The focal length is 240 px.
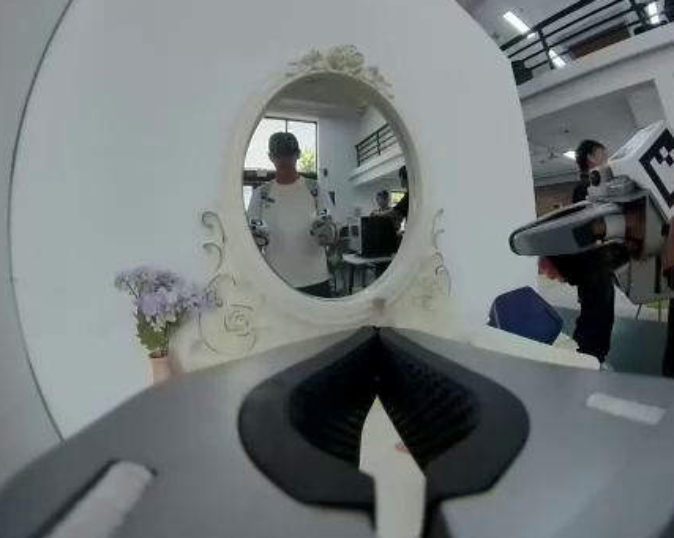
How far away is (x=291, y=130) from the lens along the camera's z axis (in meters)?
0.499

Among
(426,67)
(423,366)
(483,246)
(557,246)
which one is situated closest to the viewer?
(423,366)

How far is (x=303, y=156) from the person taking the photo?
526 millimetres

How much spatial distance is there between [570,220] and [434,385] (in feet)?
0.647

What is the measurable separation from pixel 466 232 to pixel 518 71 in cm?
401.1

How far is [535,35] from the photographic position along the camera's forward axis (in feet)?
5.117

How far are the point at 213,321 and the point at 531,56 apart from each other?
440.3cm

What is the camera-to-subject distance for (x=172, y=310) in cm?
37.2

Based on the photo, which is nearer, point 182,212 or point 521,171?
point 182,212

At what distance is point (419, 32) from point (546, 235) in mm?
882

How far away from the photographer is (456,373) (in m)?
0.066

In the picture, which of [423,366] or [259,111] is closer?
[423,366]

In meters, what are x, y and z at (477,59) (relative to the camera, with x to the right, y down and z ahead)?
(0.603, -0.906, 0.671)

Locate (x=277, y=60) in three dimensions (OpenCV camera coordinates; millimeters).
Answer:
(-159, -470, 421)

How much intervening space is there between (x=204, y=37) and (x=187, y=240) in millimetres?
471

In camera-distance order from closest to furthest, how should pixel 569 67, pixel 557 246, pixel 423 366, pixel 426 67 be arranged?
1. pixel 423 366
2. pixel 557 246
3. pixel 426 67
4. pixel 569 67

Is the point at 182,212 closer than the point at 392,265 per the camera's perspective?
Yes

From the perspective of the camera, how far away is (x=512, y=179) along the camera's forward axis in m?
0.827

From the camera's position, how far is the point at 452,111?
634 millimetres

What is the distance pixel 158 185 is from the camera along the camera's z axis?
40.9cm

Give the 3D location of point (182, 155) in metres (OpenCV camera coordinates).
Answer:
(-0.319, -0.211, 0.410)

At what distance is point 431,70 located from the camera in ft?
1.896

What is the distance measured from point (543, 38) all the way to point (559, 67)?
0.577 metres
